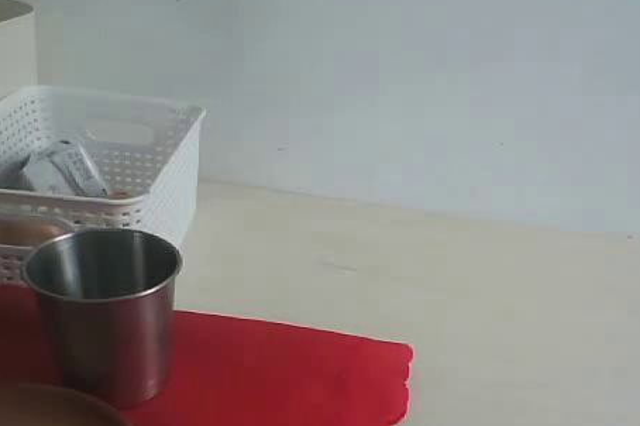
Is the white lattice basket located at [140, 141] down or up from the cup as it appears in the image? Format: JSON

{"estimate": "up"}

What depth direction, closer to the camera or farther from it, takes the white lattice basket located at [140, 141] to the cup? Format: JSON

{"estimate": "closer"}

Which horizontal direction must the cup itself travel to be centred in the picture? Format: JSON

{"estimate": "right"}

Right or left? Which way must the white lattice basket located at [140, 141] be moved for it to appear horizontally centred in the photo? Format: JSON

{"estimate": "right"}

